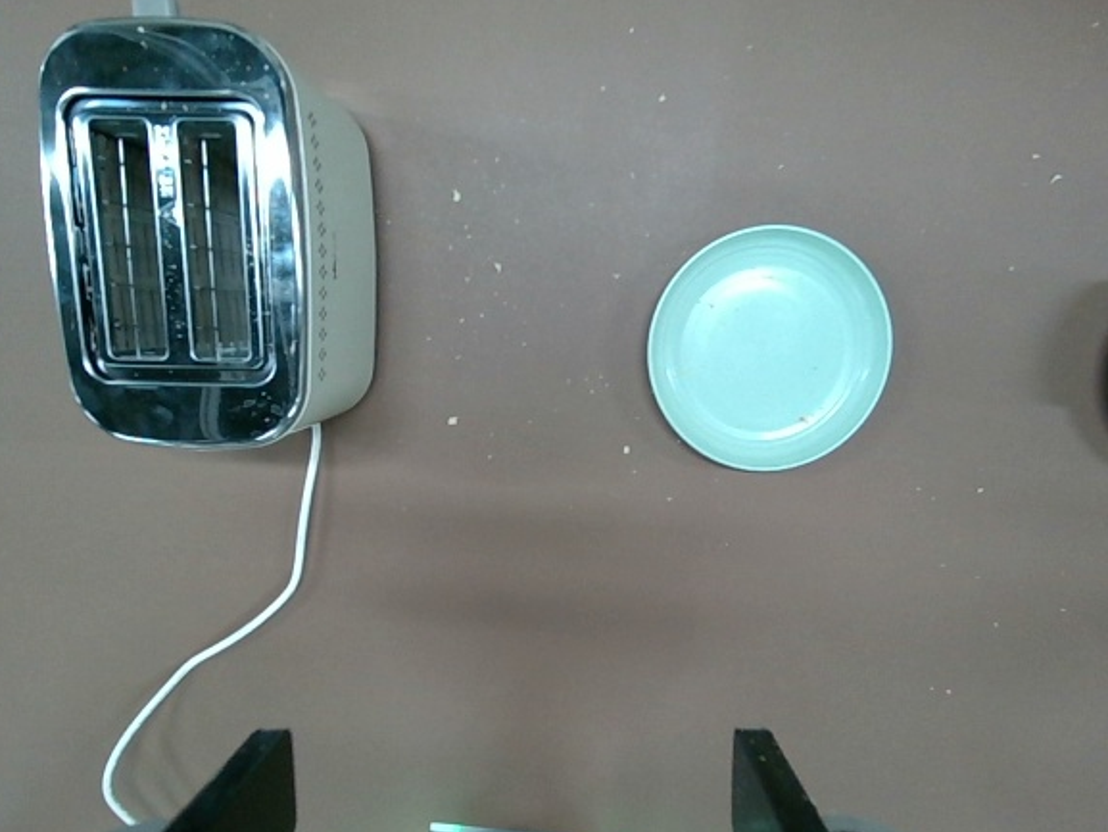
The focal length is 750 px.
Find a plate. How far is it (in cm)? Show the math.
Pixel: (772, 339)
Opposite edges: (770, 225), (770, 469)
Size in pixels = 469 - 225 = 244 px
True size ≈ 19.8 cm
Depth = focal length × true size / size in pixels = 750 × 19.8 / 244 = 60.9 cm
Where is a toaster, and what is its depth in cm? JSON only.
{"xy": [208, 195], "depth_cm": 45.1}
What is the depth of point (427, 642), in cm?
68.1
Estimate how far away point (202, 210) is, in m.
0.450
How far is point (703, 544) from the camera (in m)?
0.658
